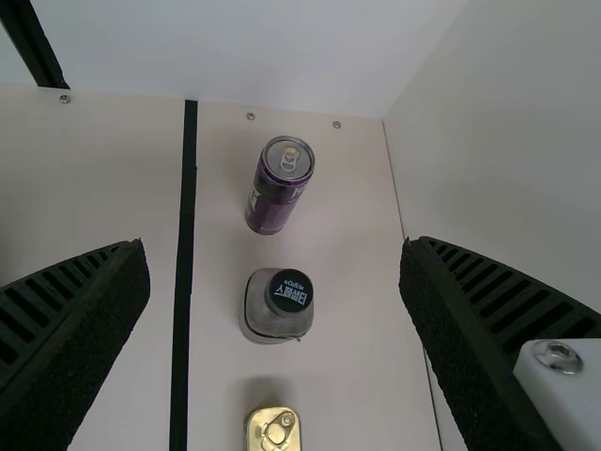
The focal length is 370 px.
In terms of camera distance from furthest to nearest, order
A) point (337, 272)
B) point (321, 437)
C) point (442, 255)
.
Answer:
point (337, 272)
point (321, 437)
point (442, 255)

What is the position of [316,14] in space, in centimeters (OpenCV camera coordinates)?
(1.9, -25.1, 43.7)

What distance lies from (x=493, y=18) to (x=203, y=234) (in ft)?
1.374

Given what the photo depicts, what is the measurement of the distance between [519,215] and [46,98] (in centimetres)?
60.3

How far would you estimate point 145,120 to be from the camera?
0.521m

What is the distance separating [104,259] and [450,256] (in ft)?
0.298

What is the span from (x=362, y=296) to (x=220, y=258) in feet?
0.642

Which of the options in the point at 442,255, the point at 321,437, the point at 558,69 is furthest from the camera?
the point at 321,437

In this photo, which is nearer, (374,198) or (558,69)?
(558,69)

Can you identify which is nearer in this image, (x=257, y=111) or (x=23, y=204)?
(x=23, y=204)

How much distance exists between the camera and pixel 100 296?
80 mm

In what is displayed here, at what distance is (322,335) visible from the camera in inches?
18.43

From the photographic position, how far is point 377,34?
469 millimetres

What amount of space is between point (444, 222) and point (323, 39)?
28.1cm

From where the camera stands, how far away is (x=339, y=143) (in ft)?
1.934

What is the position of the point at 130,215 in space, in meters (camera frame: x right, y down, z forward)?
(-0.216, -0.012, 0.466)

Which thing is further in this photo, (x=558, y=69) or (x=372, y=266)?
(x=372, y=266)

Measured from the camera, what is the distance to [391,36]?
1.554 ft

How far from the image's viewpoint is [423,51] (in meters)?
0.500

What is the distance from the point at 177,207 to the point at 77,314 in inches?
16.92

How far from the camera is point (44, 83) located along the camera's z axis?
498 mm

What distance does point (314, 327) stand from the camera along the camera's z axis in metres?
0.469

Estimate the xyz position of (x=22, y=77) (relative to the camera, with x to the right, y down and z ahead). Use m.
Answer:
(-0.371, -0.196, 0.485)
